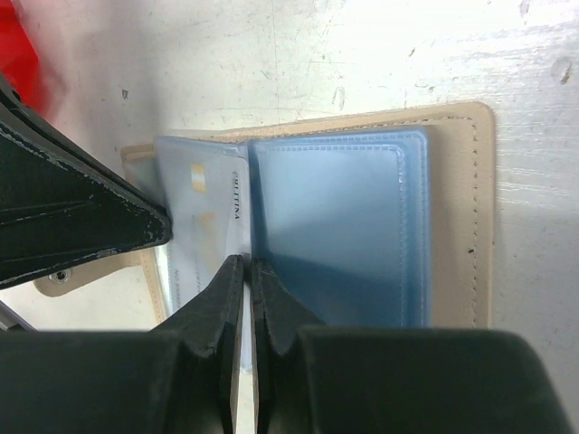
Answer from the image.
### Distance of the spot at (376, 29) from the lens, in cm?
10.9 centimeters, roughly.

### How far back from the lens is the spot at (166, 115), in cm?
Approximately 16.9 centimeters.

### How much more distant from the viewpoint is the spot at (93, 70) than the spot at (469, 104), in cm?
Close to 8.9 centimeters.

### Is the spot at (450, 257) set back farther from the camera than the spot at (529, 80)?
Yes

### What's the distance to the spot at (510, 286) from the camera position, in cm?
10.9 centimeters or so.

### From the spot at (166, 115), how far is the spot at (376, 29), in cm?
About 9.9 centimeters.

